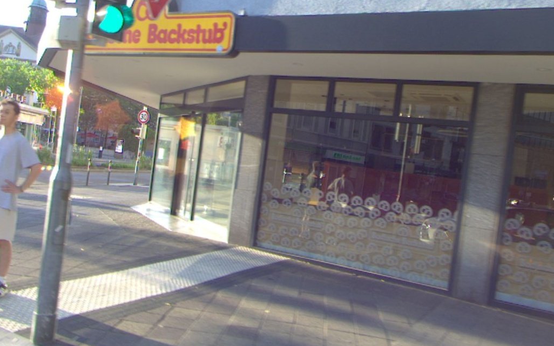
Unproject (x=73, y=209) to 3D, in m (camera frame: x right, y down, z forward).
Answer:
(-1.59, 0.27, 4.13)

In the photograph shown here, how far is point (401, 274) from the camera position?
735 cm

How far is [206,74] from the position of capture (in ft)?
29.8

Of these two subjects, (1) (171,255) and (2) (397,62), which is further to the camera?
(1) (171,255)

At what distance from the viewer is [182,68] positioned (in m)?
8.84

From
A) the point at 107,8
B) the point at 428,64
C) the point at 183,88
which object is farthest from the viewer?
the point at 183,88

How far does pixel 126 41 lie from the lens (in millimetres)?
4022

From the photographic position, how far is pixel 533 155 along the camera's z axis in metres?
15.3

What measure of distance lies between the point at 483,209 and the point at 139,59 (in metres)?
5.56

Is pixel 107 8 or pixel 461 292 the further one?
pixel 461 292

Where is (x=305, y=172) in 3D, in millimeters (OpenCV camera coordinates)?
(977, -21, 18614)

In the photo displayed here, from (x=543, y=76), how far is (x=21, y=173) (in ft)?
18.5

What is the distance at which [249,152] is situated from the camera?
337 inches

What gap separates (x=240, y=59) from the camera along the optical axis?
295 inches

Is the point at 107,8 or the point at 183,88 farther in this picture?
the point at 183,88

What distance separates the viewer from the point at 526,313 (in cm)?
651

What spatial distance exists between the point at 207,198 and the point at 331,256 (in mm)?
5510

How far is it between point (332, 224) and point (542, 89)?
128 inches

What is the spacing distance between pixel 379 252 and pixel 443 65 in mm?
2729

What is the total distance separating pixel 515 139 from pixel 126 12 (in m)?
4.97

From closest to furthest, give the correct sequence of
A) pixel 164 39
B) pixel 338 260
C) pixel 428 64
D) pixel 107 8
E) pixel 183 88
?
pixel 107 8, pixel 428 64, pixel 164 39, pixel 338 260, pixel 183 88

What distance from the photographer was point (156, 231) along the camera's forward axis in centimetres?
899

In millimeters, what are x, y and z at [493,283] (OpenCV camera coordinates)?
(2711, 1333, 6725)
